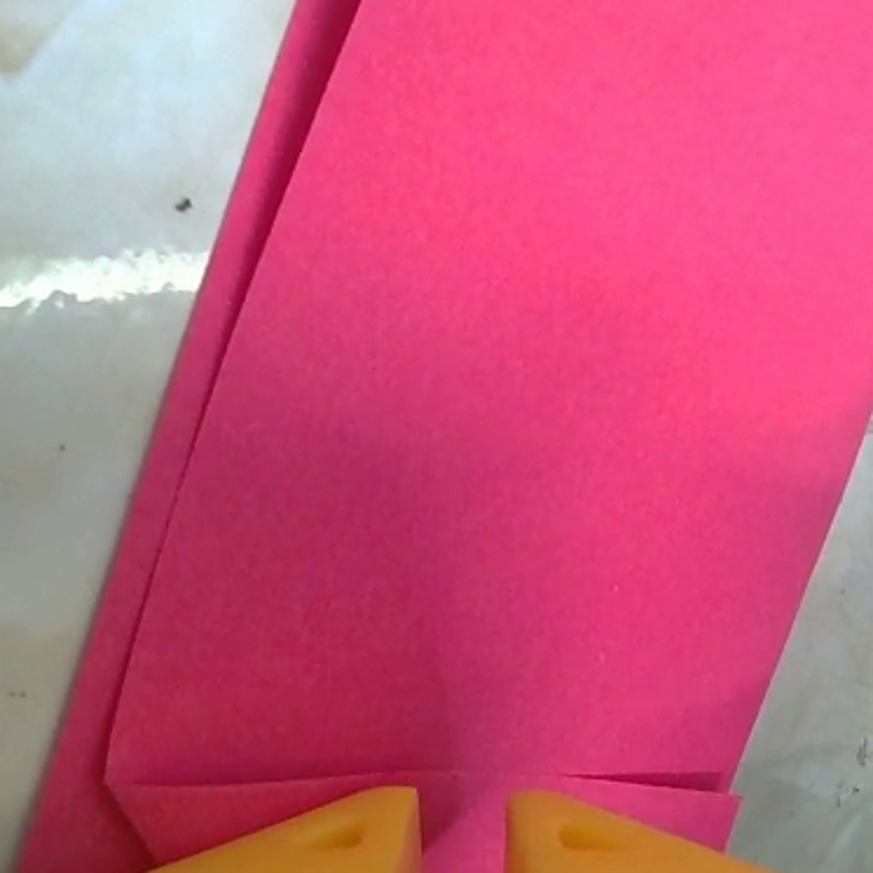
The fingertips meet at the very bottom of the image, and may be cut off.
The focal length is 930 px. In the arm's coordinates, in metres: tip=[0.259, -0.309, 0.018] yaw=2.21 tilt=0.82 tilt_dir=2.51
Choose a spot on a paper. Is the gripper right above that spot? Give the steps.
Paper: at (541, 396)
Spot straight below the gripper: (429, 814)
Offset right in the picture ≈ 0.017 m
Offset up in the picture ≈ 0.042 m
Picture right, in the arm's axes = (cos(yaw), sin(yaw)) = (cos(2.21), sin(2.21)) = (-0.597, 0.803)
Picture up, in the arm's axes = (-sin(yaw), cos(yaw)) = (-0.803, -0.597)
Move = offset right · picture right + offset up · picture up = 0.017 · (-0.597, 0.803) + 0.042 · (-0.803, -0.597) = (-0.044, -0.011) m
Target = tip + move = (0.259, -0.309) + (-0.044, -0.011) = (0.215, -0.320) m
Length of the move = √((-0.044)² + (-0.011)²) = 0.045 m
Lined up (within 0.02 m)? 0.045 ≥ 0.02, so no
